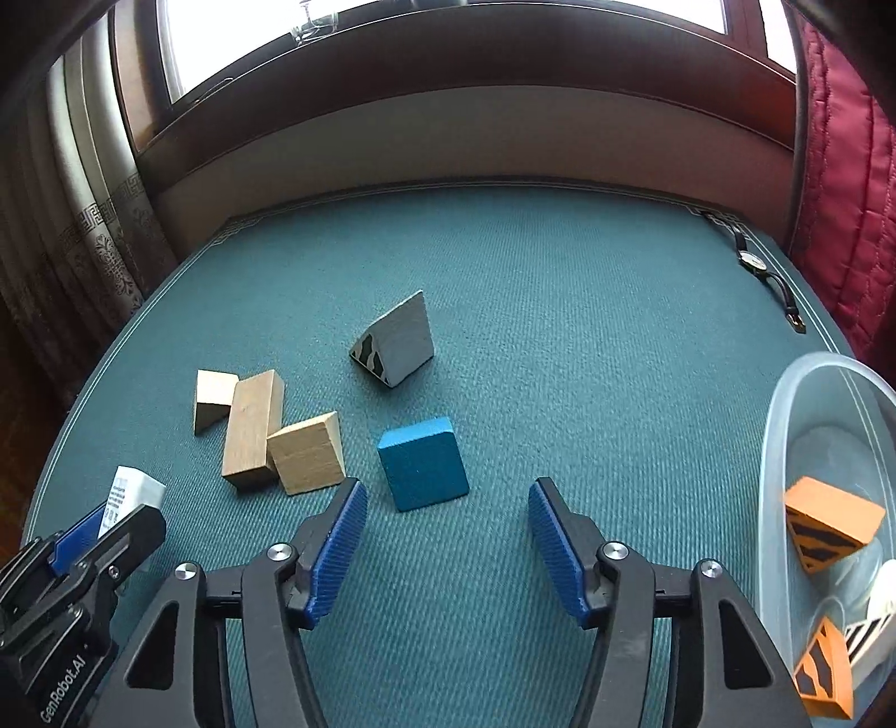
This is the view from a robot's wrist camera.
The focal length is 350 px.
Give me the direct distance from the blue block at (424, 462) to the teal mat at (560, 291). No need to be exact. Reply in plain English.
distance from the blue block to the teal mat is roughly 6 inches
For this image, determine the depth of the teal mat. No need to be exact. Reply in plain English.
The distance from the camera to the teal mat is 8 inches.
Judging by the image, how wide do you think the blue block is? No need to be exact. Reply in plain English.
A grasp on the blue block requires a jaw opening of about 1 inch.
